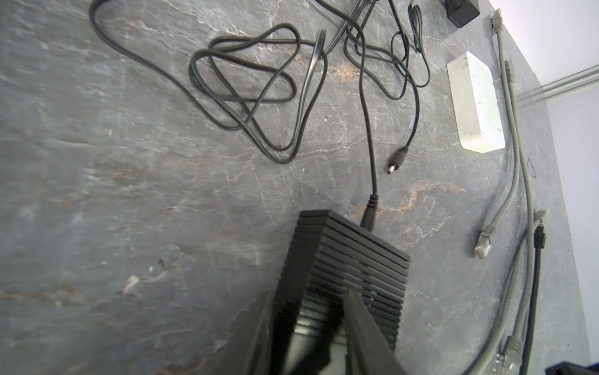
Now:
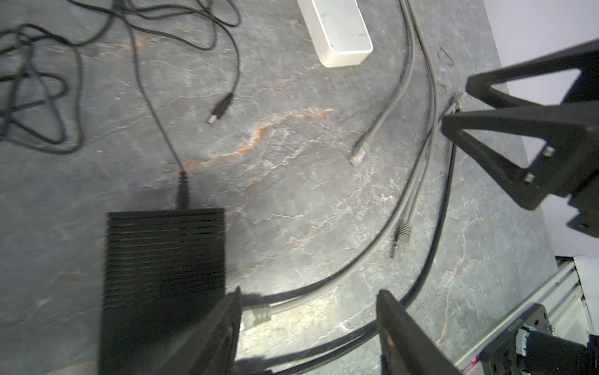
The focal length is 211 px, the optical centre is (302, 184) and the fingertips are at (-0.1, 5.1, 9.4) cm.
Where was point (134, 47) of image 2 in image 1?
[344, 75]
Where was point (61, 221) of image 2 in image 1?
[258, 240]
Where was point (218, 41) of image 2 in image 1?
[403, 95]
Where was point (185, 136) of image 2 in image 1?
[366, 178]
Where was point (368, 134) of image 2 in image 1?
[491, 227]
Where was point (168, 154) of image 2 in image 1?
[352, 193]
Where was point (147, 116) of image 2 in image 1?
[343, 146]
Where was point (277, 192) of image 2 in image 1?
[423, 265]
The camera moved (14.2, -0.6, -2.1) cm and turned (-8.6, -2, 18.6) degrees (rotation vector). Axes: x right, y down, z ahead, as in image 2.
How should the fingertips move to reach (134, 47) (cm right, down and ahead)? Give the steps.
Same point in image 1: (344, 75)
Lens distortion: small
Corrected for the turn = (344, 75) rotated by (8.6, 2, -18.6) degrees = (310, 21)
Shift in x = 310 - 134 = 176 px
Pixels from centre = 310 - 302 = 8 px
Depth = (focal length * move right - pixels from centre * move ahead) / shift = (211 * 14.2 - 8 * (-2.1)) / 176 = (2996.2 - (-16.8)) / 176 = 3013 / 176 = 17.1 cm
Right of the camera: about -13.7 cm
Down from the camera: about -10.4 cm
From the fingertips = (right, down, depth) - fingertips = (-13.7, -10.4, 17.1) - (-0.1, 5.1, 9.4) = (-13.6, -15.5, 7.7) cm
Between the fingers? no
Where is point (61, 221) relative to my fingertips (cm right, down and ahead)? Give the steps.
Same point in image 1: (258, 240)
Lens distortion: small
Corrected for the turn = (258, 240) rotated by (8.6, 2, -18.6) degrees = (281, 217)
Shift in x = 281 - 61 = 220 px
Pixels from centre = 281 - 302 = -21 px
Depth = (focal length * move right - pixels from centre * move ahead) / shift = (211 * 14.2 - (-21) * (-2.1)) / 220 = (2996.2 - 44.1) / 220 = 2952.1 / 220 = 13.4 cm
Right of the camera: about -15.4 cm
Down from the camera: about 2.2 cm
From the fingertips = (right, down, depth) - fingertips = (-15.4, 2.2, 13.4) - (-0.1, 5.1, 9.4) = (-15.3, -2.9, 4.0) cm
Between the fingers? no
